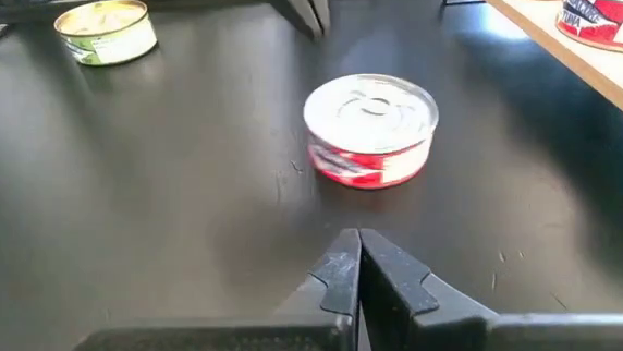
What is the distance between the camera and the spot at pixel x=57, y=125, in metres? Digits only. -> 0.29
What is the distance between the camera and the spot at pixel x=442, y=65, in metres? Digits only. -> 0.33
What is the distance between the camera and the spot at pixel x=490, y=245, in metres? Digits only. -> 0.19
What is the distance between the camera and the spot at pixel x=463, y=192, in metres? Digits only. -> 0.22
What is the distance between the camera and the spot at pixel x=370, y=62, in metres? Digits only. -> 0.34
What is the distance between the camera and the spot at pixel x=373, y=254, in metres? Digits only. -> 0.08
